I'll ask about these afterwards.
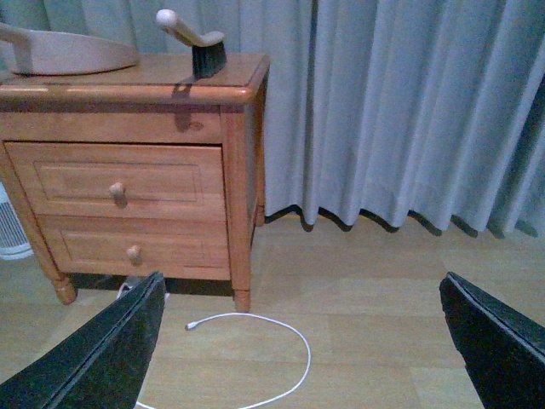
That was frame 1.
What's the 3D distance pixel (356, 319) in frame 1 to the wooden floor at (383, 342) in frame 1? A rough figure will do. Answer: 74 millimeters
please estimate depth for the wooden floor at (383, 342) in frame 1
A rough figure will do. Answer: 706 millimeters
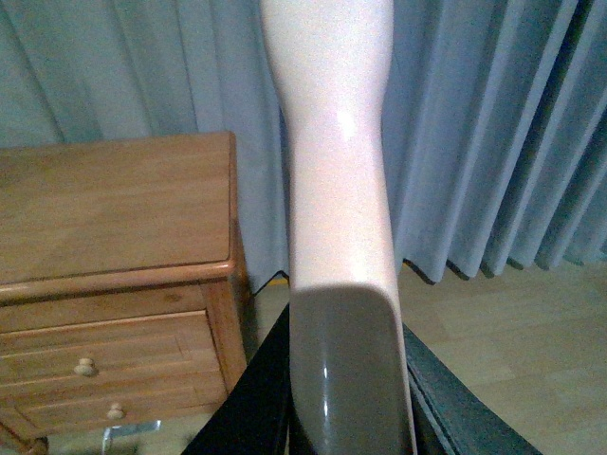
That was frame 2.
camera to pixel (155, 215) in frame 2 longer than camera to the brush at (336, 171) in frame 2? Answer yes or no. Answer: yes
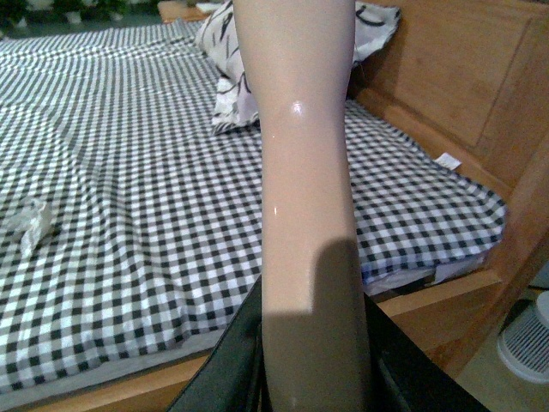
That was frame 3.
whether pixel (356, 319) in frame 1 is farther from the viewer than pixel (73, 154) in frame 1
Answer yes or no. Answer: yes
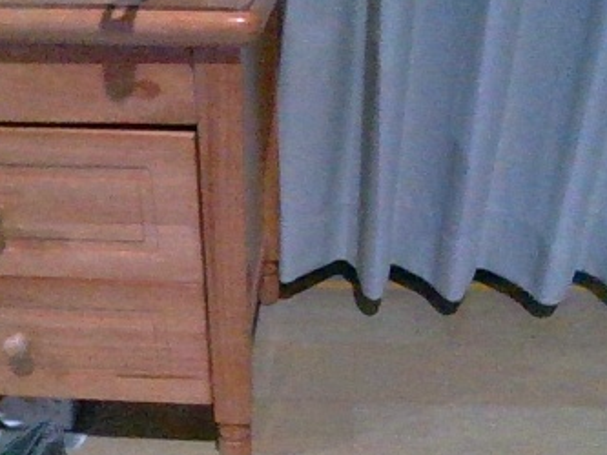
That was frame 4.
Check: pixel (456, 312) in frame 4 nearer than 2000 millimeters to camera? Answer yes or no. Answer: yes
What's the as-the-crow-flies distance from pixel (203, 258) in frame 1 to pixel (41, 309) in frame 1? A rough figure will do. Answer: 435 millimeters
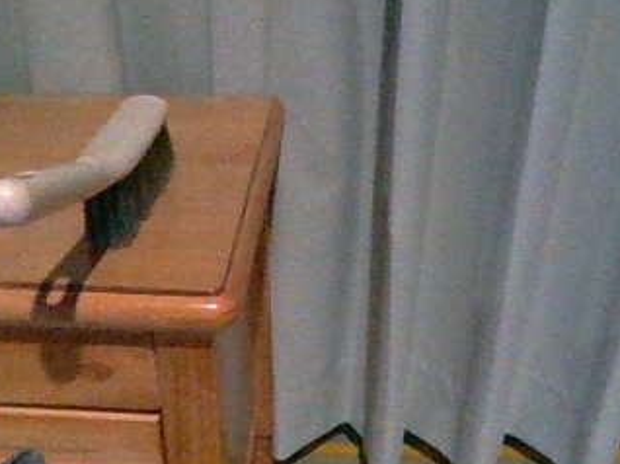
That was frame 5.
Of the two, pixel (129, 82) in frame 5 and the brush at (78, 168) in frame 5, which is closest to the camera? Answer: the brush at (78, 168) in frame 5
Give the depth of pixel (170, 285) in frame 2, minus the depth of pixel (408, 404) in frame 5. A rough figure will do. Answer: -486 millimeters
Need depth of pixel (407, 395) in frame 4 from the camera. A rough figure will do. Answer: 916 millimeters
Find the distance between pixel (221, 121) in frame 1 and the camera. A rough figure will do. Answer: 526 millimeters
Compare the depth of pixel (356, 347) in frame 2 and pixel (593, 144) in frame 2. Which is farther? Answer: pixel (593, 144) in frame 2
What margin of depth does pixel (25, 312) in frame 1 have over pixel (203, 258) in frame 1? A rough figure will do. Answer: 110 millimeters
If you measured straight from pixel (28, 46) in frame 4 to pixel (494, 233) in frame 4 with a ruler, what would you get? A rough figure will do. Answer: 699 millimeters
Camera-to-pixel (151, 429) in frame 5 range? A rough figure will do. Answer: 505 millimeters
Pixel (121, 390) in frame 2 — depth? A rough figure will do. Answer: 619 millimeters
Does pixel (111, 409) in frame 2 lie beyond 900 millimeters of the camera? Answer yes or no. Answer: no
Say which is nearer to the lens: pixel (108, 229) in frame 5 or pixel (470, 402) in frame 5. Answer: pixel (108, 229) in frame 5
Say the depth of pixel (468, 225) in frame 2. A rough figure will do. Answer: 1000 millimeters
